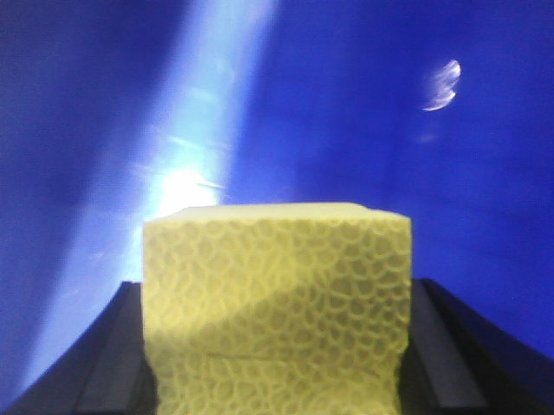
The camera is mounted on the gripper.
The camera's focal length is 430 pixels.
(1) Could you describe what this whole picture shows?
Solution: A yellow, speckled, spongy-looking block is seen close up at the bottom of the view, with dark shapes on both sides of it that may be gripper fingers. Behind it is a blurry, shiny blue surface with a bright streak of light on the left and a small pale glint near the top right.
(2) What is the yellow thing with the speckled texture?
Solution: It looks like a foam or sponge block.
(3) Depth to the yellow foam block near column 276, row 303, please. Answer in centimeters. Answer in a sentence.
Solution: The distance between the lens and the yellow foam block near column 276, row 303 is 9 cm.
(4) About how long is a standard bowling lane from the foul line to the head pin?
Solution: It is 60 feet, or about 18.3 metres, long.
